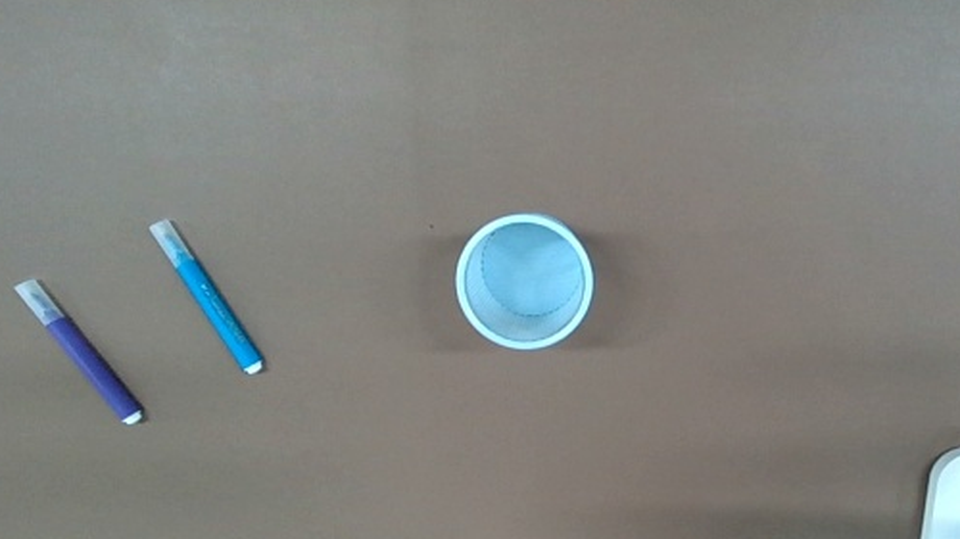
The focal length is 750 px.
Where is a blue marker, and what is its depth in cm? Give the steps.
Position in the image: (189, 265)
Opposite edges: (159, 223), (258, 371)
Size in the image = sqrt((258 - 159)**2 + (371 - 223)**2) = 178 px
True size ~ 13.4 cm
Depth = focal length * true size / size in the image = 750 * 13.4 / 178 = 56.5 cm
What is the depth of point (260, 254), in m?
0.57
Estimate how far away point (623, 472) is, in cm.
63.1
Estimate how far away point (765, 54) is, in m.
0.55
